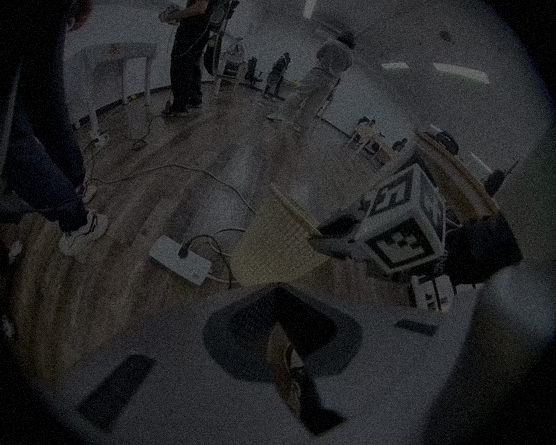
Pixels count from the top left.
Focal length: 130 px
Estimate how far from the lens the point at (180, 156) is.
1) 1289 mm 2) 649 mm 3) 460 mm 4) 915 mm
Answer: 2)
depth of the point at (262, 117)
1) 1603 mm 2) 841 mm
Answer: 1)
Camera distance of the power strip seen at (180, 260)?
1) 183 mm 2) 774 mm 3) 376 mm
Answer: 3)
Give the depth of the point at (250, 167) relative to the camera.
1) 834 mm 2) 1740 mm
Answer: 1)
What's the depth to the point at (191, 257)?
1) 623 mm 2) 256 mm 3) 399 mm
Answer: 3)
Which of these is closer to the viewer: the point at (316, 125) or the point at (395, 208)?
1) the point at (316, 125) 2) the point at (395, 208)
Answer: 2)
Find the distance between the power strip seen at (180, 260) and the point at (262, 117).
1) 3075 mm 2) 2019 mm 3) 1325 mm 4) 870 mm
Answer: 2)
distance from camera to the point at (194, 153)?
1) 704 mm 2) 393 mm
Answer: 1)
